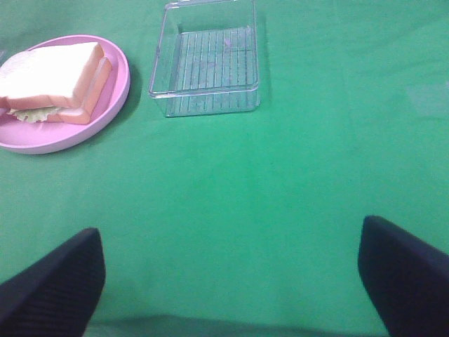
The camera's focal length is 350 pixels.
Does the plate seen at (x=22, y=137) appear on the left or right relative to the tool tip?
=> It's left for the plate seen at (x=22, y=137).
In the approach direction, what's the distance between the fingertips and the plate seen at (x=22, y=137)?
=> I'd say 33.0 centimeters.
